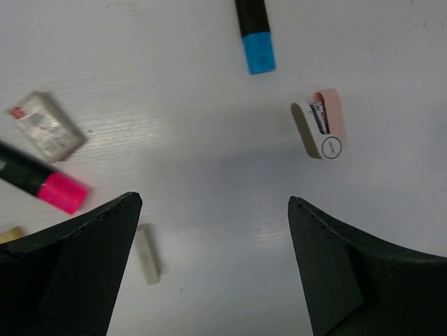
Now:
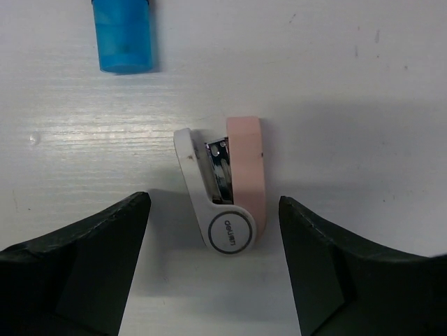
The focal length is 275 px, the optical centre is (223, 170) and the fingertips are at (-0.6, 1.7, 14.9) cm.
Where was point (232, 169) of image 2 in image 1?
[327, 116]
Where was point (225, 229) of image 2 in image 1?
[329, 146]
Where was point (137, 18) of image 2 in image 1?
[265, 44]
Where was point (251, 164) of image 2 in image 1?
[337, 112]
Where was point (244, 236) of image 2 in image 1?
[338, 149]
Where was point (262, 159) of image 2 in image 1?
[341, 109]
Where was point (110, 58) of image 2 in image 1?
[255, 67]
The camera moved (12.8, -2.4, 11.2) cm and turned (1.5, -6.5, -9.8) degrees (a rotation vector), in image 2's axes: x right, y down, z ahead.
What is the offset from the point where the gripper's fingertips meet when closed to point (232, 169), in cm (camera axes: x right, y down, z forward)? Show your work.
In image 1: (327, 116)
Lens distortion: small
Without the rotation = (327, 116) rotated by (-1.5, 6.5, 9.8) degrees = (371, 143)
Parallax in x = 371 - 232 = 139 px
Pixels from centre = 371 - 223 = 148 px
Depth = (focal length * move right - pixels from centre * move ahead) / parallax = (275 * 12.8 - 148 * 11.2) / 139 = (3520 - 1657.6) / 139 = 1862.4 / 139 = 13.4 cm
Right of the camera = (x - centre x) * depth / focal length = (232 - 223) * 13.4 / 275 = 0.4 cm
Down from the camera = (y - centre y) * depth / focal length = (169 - 170) * 13.4 / 275 = 0.0 cm
Offset = (right, down, depth) - fingertips = (0.4, 0.0, 13.4) - (-0.6, 1.7, 14.9) = (1.0, -1.7, -1.5) cm
Between the fingers? no
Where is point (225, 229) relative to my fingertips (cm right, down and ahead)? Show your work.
In image 1: (329, 146)
Lens distortion: small
Without the rotation = (329, 146) rotated by (-1.5, 6.5, 9.8) degrees = (368, 174)
Parallax in x = 368 - 225 = 143 px
Pixels from centre = 368 - 223 = 145 px
Depth = (focal length * move right - pixels from centre * move ahead) / parallax = (275 * 12.8 - 145 * 11.2) / 143 = (3520 - 1624) / 143 = 1896 / 143 = 13.3 cm
Right of the camera = (x - centre x) * depth / focal length = (225 - 223) * 13.3 / 275 = 0.1 cm
Down from the camera = (y - centre y) * depth / focal length = (229 - 170) * 13.3 / 275 = 2.9 cm
Offset = (right, down, depth) - fingertips = (0.1, 2.9, 13.3) - (-0.6, 1.7, 14.9) = (0.7, 1.2, -1.6) cm
Between the fingers? yes
